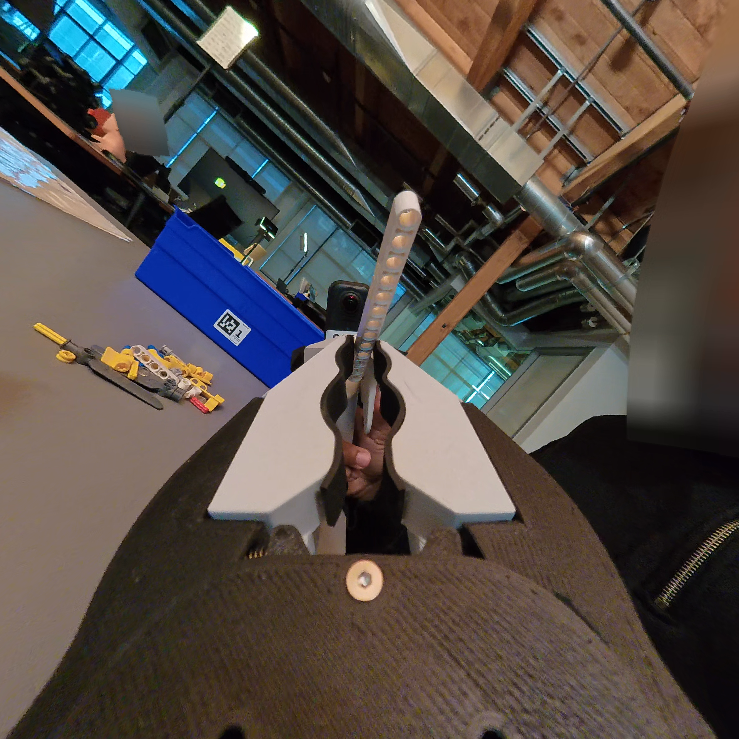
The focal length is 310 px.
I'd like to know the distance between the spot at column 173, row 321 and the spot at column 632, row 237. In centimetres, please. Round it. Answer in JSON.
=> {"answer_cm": 391}
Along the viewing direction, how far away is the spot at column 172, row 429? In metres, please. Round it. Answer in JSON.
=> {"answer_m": 0.20}
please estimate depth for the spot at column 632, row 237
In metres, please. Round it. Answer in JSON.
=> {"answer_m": 2.92}
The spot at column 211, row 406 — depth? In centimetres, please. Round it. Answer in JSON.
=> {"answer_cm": 25}
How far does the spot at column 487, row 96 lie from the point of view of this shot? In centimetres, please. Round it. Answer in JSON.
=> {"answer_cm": 279}
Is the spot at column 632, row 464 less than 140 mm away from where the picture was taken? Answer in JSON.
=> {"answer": false}
